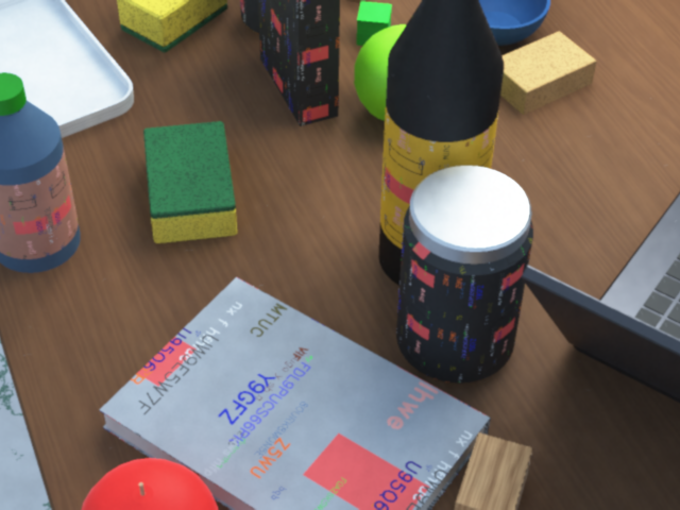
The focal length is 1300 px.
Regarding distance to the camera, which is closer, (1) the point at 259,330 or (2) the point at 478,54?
(2) the point at 478,54

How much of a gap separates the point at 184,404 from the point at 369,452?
127 mm

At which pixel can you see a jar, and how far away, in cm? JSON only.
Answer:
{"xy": [462, 273], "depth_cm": 81.2}

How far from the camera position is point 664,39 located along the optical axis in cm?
116.6

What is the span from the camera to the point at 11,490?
1695mm

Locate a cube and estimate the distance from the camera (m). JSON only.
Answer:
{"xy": [372, 20], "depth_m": 1.135}

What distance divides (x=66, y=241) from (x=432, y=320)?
0.954ft

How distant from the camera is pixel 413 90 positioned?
2.704 feet

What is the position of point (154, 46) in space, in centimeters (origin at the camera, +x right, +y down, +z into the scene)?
(-16.4, -18.4, 114.7)

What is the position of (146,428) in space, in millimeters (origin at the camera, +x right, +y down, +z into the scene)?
(-126, 113, 847)

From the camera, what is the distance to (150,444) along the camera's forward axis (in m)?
0.85

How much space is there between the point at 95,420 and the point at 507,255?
0.30 metres

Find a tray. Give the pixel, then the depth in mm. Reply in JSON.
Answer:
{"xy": [37, 55], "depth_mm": 1136}

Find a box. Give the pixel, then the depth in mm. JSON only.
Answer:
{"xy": [545, 72], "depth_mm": 1092}

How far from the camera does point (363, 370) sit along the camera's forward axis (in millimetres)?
881

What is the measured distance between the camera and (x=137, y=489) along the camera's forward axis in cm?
74.8

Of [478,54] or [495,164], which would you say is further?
[495,164]

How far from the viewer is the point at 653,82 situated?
3.692 ft

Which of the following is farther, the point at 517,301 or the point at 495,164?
the point at 495,164

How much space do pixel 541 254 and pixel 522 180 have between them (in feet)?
0.27

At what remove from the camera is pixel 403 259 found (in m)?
0.85
